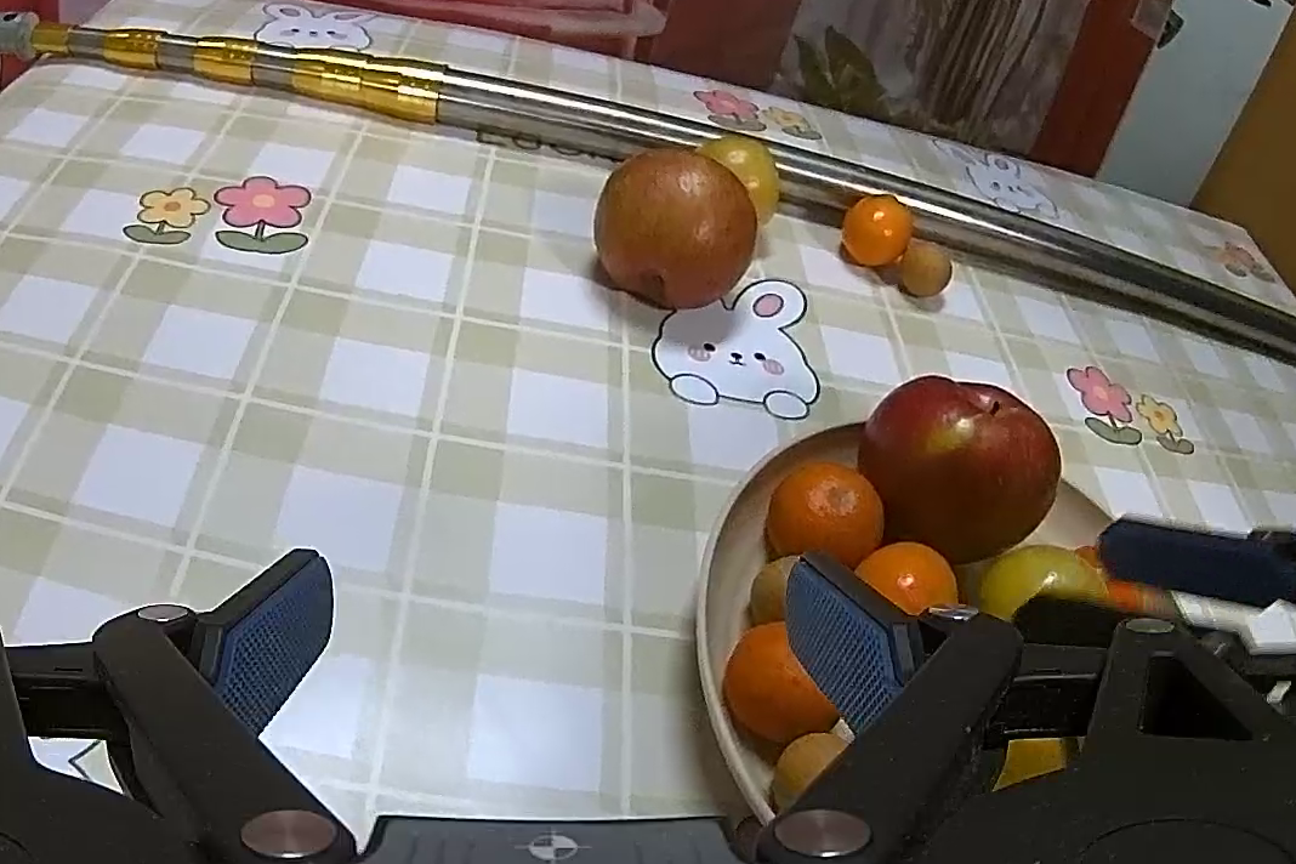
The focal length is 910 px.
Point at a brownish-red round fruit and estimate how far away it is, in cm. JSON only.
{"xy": [674, 229], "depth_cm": 34.1}
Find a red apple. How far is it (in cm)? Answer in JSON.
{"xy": [959, 466], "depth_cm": 25.7}
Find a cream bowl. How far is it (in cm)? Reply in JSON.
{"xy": [714, 587], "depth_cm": 24.5}
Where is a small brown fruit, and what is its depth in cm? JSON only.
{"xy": [926, 268], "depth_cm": 41.1}
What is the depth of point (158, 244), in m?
0.339
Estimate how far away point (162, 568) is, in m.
0.239
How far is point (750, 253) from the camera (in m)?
0.360
